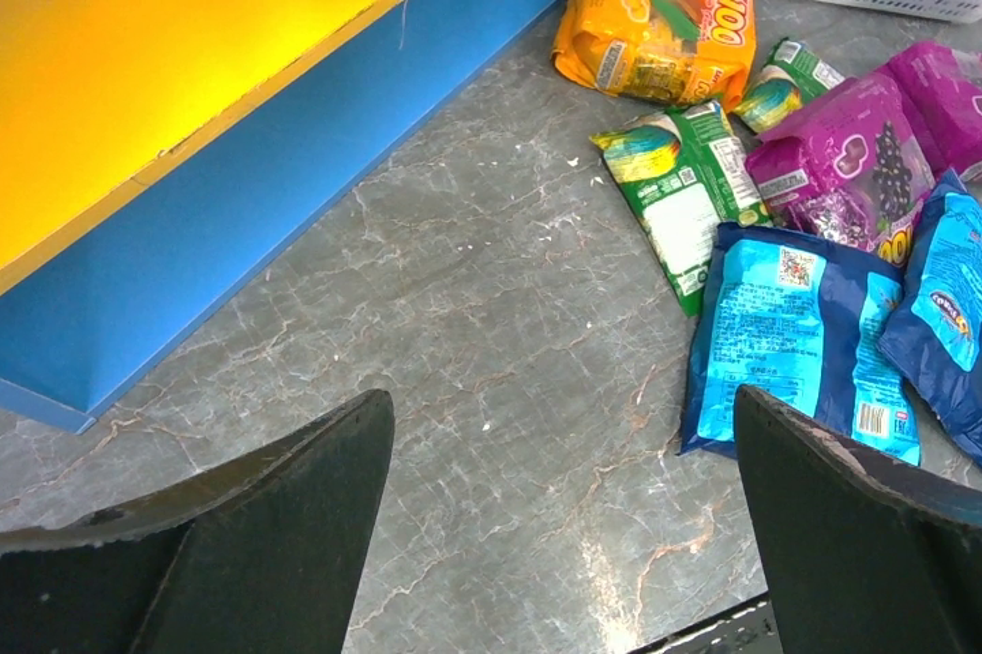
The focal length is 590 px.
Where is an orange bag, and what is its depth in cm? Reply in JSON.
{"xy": [666, 51], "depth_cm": 47.4}
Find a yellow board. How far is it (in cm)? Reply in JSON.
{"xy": [119, 78], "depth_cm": 25.8}
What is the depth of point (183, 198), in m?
0.38
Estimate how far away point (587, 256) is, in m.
0.45
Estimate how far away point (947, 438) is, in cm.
47.7
